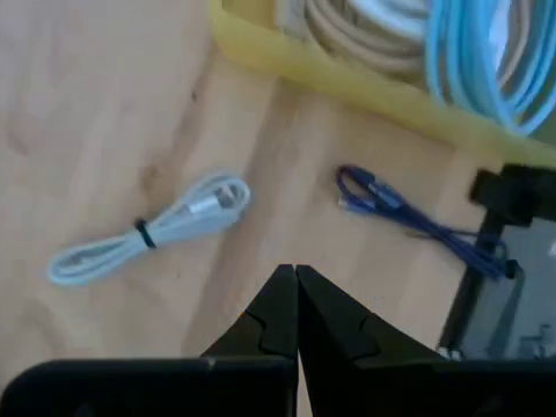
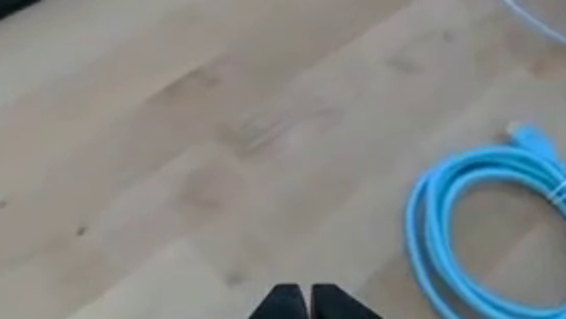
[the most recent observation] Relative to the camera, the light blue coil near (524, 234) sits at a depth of 456 mm.
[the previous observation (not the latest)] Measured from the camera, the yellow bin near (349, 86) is 213 mm away.
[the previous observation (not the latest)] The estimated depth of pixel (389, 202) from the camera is 255 mm.
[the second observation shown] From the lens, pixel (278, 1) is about 514 mm away.
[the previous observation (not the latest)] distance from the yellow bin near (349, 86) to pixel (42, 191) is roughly 181 mm
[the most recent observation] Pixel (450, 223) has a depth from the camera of 449 mm.
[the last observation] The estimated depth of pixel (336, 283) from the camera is 413 mm.
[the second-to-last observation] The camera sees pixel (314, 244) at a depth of 248 mm.
